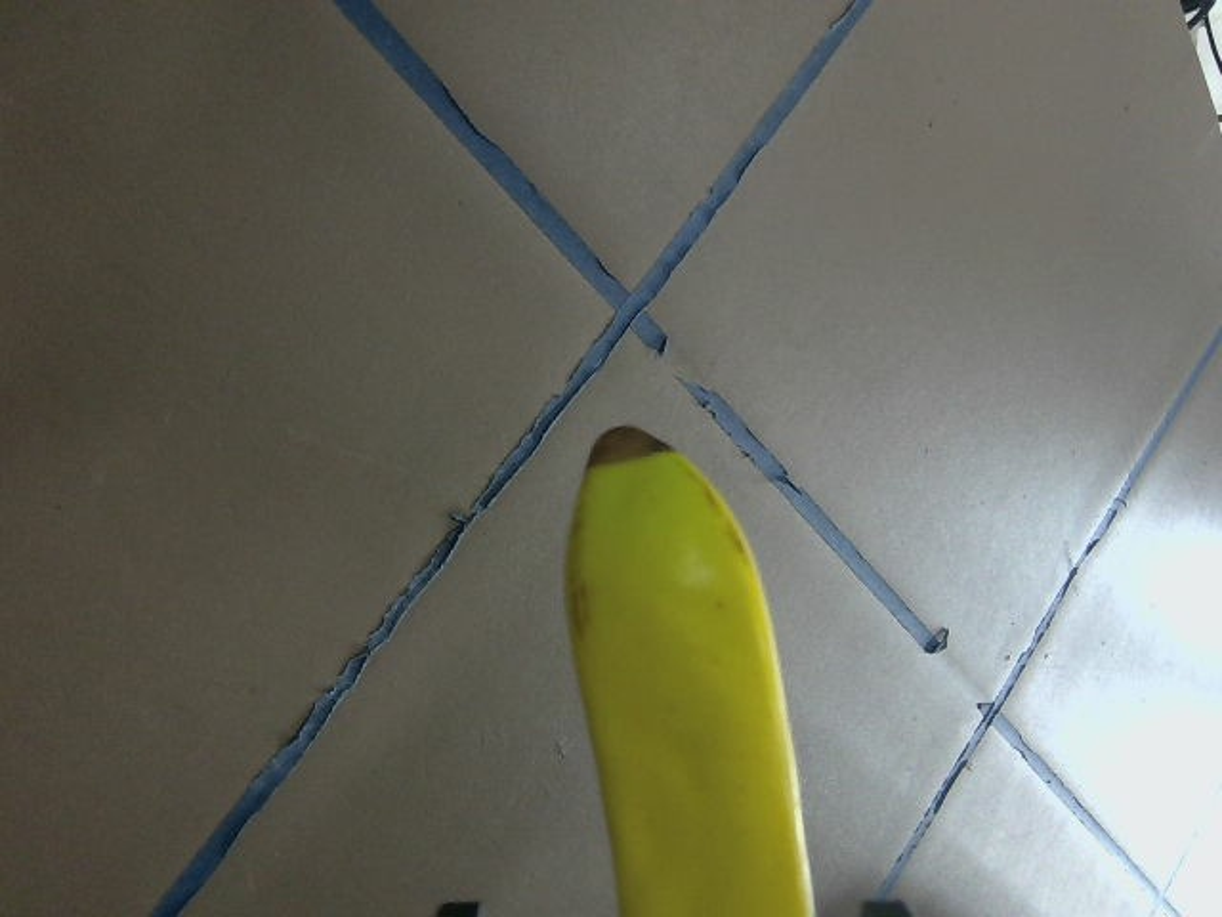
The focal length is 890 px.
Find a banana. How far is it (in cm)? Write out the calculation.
Pixel: (669, 606)
Endpoints: (583, 696), (776, 660)
Span in pixels = √((776 − 583)² + (696 − 660)²) = 196 px
Actual span ≈ 3.4 cm
Distance from the camera = focal length × actual span / span in pixels = 890 × 3.4 / 196 = 15.4 cm
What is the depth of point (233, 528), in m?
0.30
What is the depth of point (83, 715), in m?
0.29
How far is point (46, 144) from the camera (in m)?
0.25
